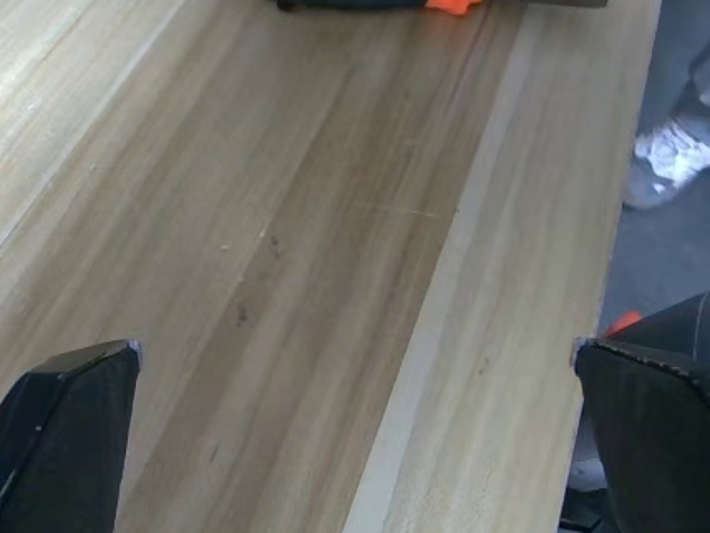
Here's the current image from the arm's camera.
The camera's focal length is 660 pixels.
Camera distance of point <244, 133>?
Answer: approximately 9 inches
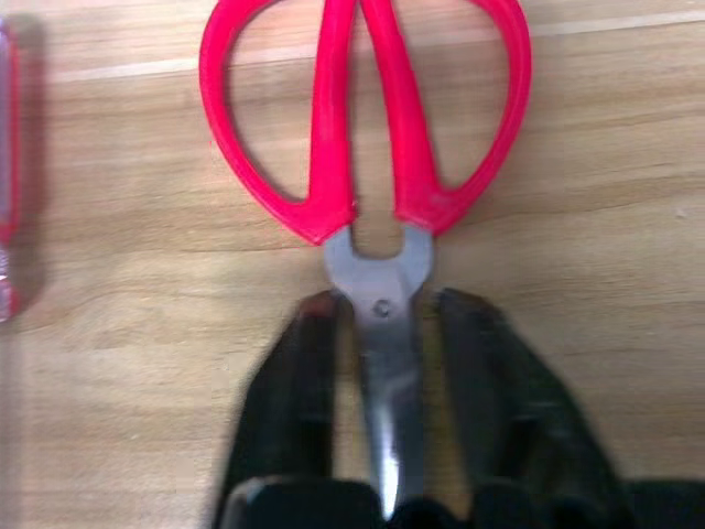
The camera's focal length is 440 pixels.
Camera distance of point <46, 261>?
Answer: approximately 5 inches
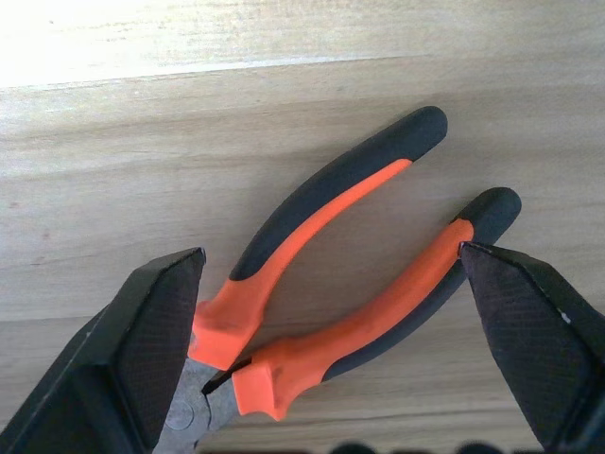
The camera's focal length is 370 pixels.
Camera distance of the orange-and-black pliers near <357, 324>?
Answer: approximately 5 inches
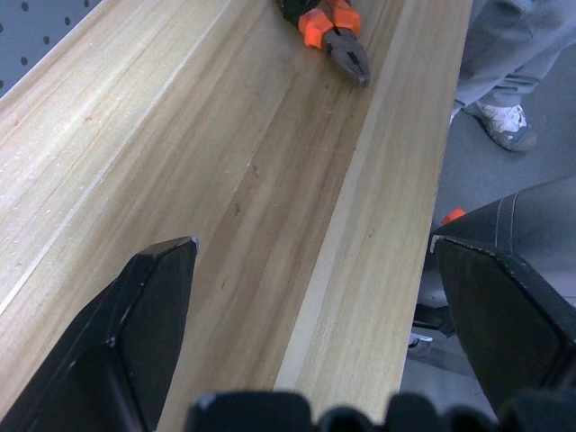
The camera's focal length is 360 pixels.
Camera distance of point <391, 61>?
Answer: approximately 10 inches
